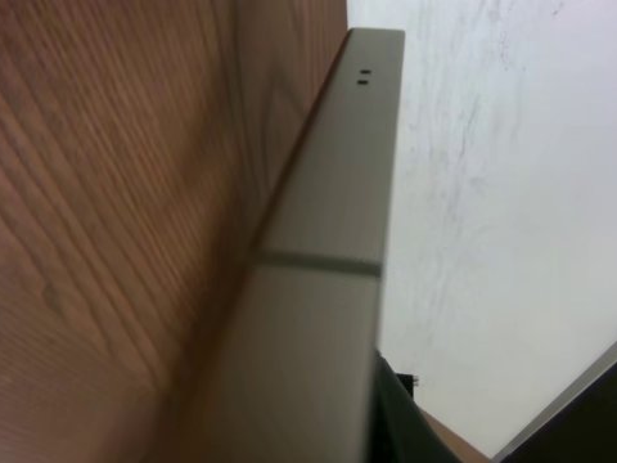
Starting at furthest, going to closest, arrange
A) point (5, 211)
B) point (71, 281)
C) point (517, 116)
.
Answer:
point (517, 116)
point (71, 281)
point (5, 211)

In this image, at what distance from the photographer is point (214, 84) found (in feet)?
1.063

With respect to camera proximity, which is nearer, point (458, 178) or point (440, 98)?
point (440, 98)

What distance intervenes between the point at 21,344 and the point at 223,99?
234 mm

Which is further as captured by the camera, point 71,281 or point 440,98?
point 440,98

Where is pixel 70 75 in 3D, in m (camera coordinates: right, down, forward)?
(-0.138, -0.090, 0.247)

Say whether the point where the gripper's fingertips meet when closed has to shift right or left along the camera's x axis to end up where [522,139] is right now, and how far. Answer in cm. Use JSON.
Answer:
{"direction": "right", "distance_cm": 18.1}

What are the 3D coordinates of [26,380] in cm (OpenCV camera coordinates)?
(-21.6, 11.4, 32.8)

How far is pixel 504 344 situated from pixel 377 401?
610 millimetres

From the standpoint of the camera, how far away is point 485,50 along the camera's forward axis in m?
0.318

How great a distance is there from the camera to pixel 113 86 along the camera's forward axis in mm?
268

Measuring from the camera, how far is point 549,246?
16.30 inches

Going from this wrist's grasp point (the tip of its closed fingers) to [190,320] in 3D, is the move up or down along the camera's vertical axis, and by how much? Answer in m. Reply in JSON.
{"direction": "down", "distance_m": 0.061}

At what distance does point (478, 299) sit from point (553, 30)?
0.374 meters

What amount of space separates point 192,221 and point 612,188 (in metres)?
0.356

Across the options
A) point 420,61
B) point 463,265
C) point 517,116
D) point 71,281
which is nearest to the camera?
point 71,281

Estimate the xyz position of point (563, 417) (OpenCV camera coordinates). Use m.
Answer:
(0.400, 0.291, 0.629)

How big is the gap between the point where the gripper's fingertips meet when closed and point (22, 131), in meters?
0.240

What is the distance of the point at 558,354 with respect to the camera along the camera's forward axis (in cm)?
53.1

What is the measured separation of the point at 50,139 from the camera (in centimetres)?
25.6

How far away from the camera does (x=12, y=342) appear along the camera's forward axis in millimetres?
302

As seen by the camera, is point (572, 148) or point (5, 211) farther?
point (572, 148)

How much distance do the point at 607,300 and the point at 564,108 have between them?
22.9 cm

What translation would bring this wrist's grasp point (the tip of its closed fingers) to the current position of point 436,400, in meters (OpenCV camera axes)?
(0.290, 0.353, 0.844)

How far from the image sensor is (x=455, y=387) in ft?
2.681

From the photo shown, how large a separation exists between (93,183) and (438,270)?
17.65 inches

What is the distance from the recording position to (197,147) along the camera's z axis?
13.45 inches
